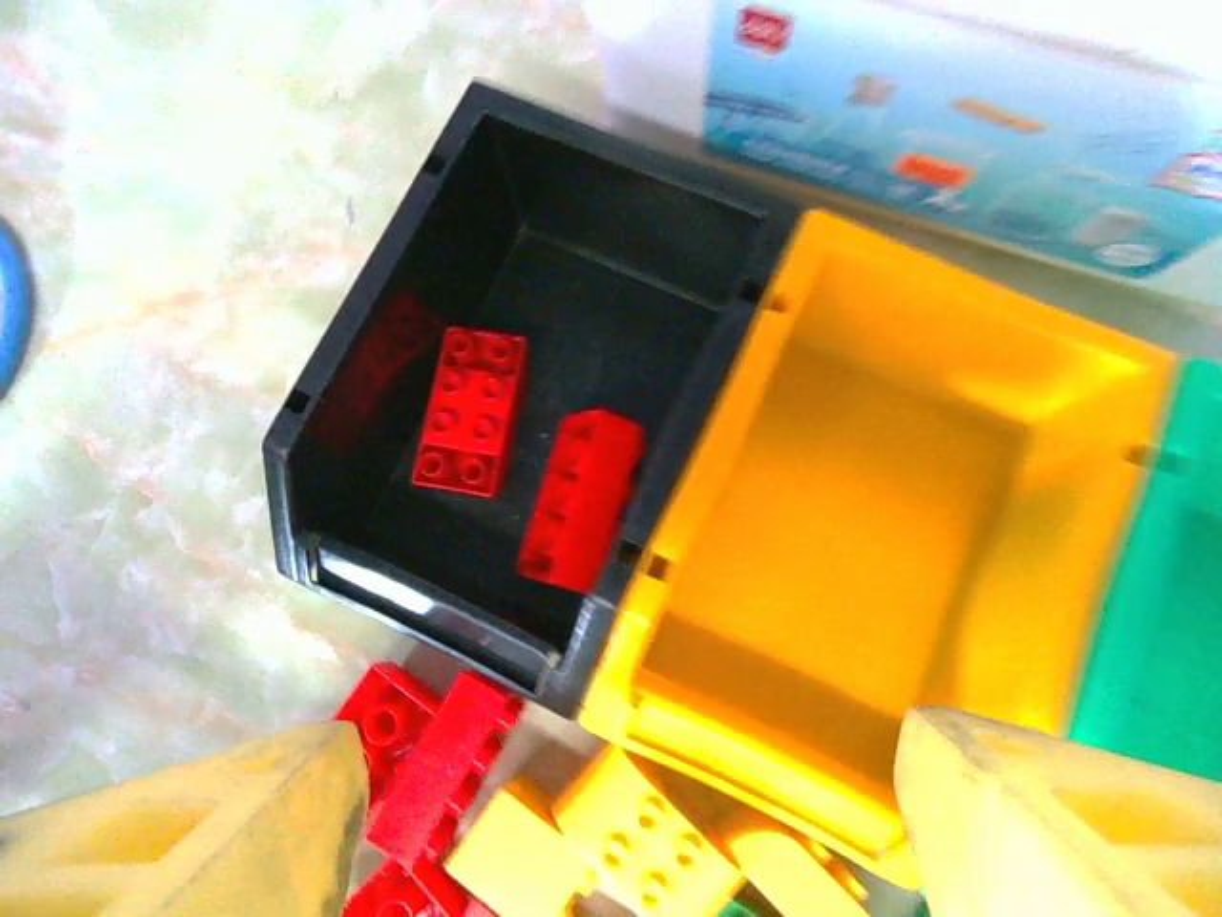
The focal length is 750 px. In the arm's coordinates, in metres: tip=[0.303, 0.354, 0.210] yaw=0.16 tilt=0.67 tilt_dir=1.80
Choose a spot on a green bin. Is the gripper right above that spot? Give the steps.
Green bin: at (1156, 650)
Spot straight below the gripper: (656, 683)
Error right in the picture ≈ 0.139 m
Error up in the picture ≈ 0.007 m
Picture right, in the arm's axes = (cos(yaw), sin(yaw)) = (cos(0.16), sin(0.16)) = (0.987, 0.159)
Picture up, in the arm's axes = (-sin(yaw), cos(yaw)) = (-0.159, 0.987)
Move = error right · picture right + error up · picture up = 0.139 · (0.987, 0.159) + 0.007 · (-0.159, 0.987) = (0.136, 0.029) m
Target = tip + move = (0.303, 0.354) + (0.136, 0.029) = (0.439, 0.383) m
Length of the move = √(0.136² + 0.029²) = 0.139 m
Lined up (within 0.02 m)? 0.139 ≥ 0.02, so no
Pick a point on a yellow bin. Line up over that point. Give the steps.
Yellow bin: at (879, 497)
Spot straight below the gripper: (656, 683)
Error right in the picture ≈ 0.089 m
Error up in the picture ≈ 0.066 m
Picture right, in the arm's axes = (cos(yaw), sin(yaw)) = (cos(0.16), sin(0.16)) = (0.987, 0.159)
Picture up, in the arm's axes = (-sin(yaw), cos(yaw)) = (-0.159, 0.987)
Move = error right · picture right + error up · picture up = 0.089 · (0.987, 0.159) + 0.066 · (-0.159, 0.987) = (0.077, 0.079) m
Target = tip + move = (0.303, 0.354) + (0.077, 0.079) = (0.380, 0.433) m
Length of the move = √(0.077² + 0.079²) = 0.110 m
Lined up before the move (within 0.02 m)? 0.110 ≥ 0.02, so no
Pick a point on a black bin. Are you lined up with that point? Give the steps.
Black bin: at (631, 287)
Spot straight below the gripper: (656, 683)
Error right in the picture ≈ -0.005 m
Error up in the picture ≈ 0.158 m
Picture right, in the arm's axes = (cos(yaw), sin(yaw)) = (cos(0.16), sin(0.16)) = (0.987, 0.159)
Picture up, in the arm's axes = (-sin(yaw), cos(yaw)) = (-0.159, 0.987)
Move = error right · picture right + error up · picture up = -0.005 · (0.987, 0.159) + 0.158 · (-0.159, 0.987) = (-0.030, 0.155) m
Target = tip + move = (0.303, 0.354) + (-0.030, 0.155) = (0.273, 0.509) m
Length of the move = √((-0.030)² + 0.155²) = 0.158 m
Lined up (within 0.02 m)? 0.158 ≥ 0.02, so no
